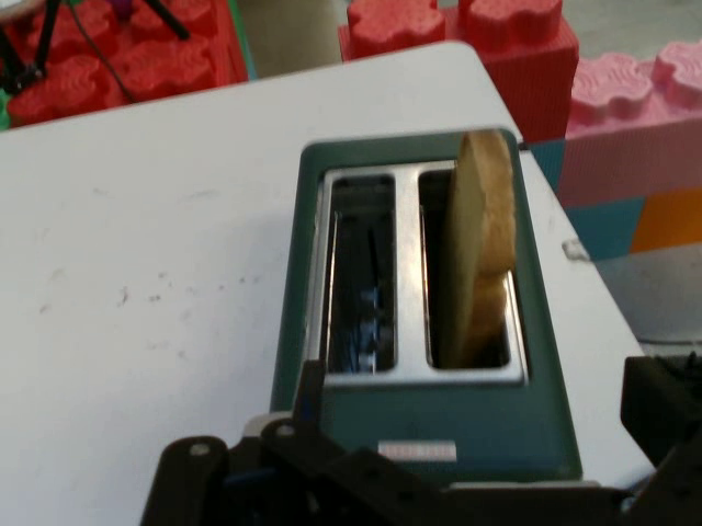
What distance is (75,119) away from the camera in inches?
28.61

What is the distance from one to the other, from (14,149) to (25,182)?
2.55 inches

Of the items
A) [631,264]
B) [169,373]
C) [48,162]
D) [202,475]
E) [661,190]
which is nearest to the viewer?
[202,475]

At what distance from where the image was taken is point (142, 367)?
0.501 m

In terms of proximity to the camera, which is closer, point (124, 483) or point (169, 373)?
point (124, 483)

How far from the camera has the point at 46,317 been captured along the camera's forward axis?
0.547 m

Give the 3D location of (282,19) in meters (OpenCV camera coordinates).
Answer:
(-0.210, -0.740, 2.027)

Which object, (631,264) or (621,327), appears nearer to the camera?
(621,327)

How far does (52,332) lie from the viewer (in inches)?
21.05

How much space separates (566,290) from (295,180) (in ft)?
0.863

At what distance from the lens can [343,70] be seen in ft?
2.361

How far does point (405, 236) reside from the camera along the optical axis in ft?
1.107

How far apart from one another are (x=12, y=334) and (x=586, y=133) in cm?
76.9

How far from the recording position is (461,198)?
1.088 feet

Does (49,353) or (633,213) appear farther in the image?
(633,213)

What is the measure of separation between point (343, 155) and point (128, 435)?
0.251 m

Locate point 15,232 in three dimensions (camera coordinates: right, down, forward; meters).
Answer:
(-0.310, -0.027, 0.619)

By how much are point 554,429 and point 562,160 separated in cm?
77.9

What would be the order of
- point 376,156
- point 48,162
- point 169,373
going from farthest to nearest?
point 48,162, point 169,373, point 376,156

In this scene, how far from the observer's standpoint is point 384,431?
269 mm

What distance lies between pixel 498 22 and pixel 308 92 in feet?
0.955

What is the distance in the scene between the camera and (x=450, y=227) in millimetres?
364

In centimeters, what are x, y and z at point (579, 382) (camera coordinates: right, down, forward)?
(15.2, 8.1, 44.5)
